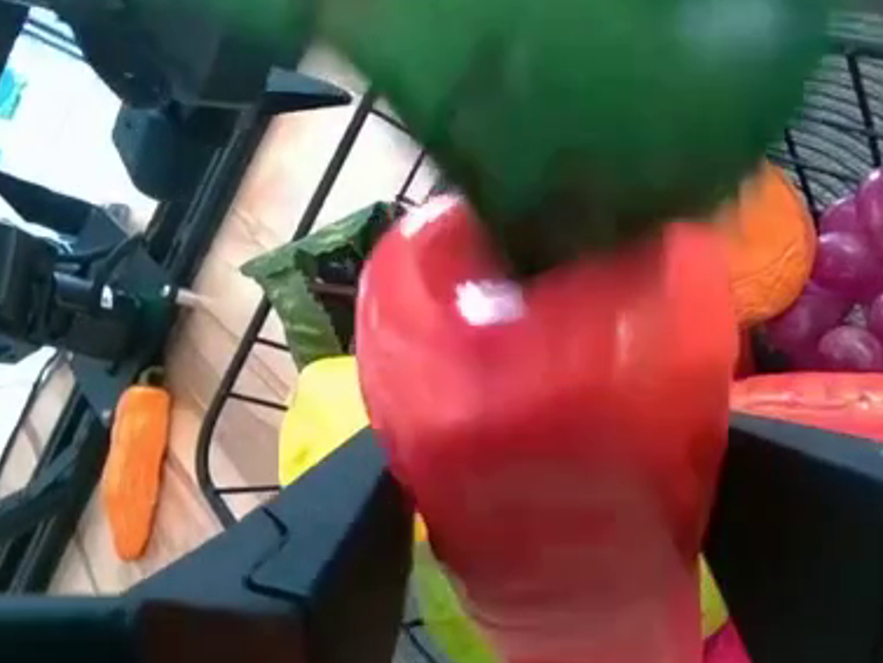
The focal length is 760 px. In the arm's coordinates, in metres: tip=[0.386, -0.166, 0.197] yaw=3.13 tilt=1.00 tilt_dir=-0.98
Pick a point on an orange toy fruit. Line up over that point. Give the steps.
Orange toy fruit: at (764, 226)
Going straight down, the gripper lands at: (553, 438)
Gap right in the picture: about 0.007 m
Gap up in the picture: about 0.069 m
Picture right, in the arm's axes = (cos(yaw), sin(yaw)) = (cos(3.13), sin(3.13)) = (-1.000, 0.012)
Picture up, in the arm's axes = (-sin(yaw), cos(yaw)) = (-0.012, -1.000)
Move = gap right * picture right + gap up * picture up = 0.007 * (-1.000, 0.012) + 0.069 * (-0.012, -1.000) = (-0.008, -0.069) m
Target = tip + move = (0.386, -0.166) + (-0.008, -0.069) = (0.378, -0.235) m
Length of the move = sqrt((-0.008)^2 + (-0.069)^2) = 0.069 m
Lined up before moving (within 0.02 m)? 0.069 >= 0.02, so no
